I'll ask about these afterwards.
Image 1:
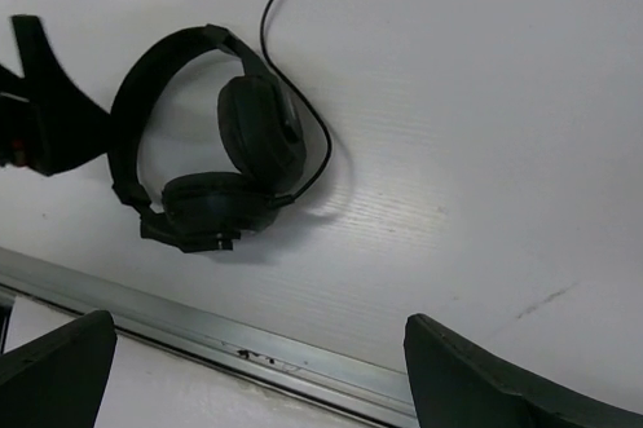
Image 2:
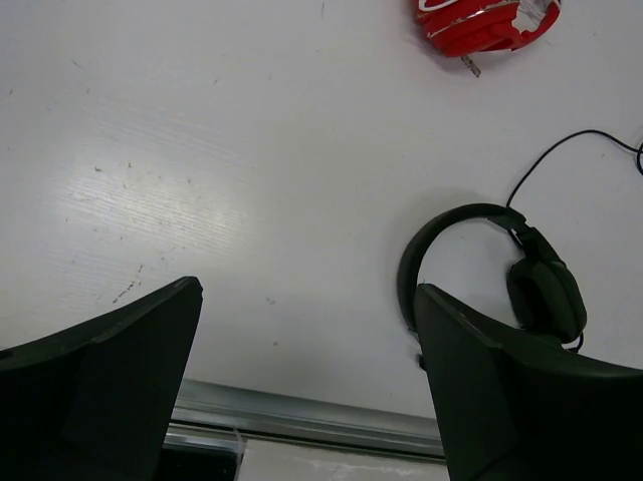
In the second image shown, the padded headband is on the right.
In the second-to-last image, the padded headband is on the left.
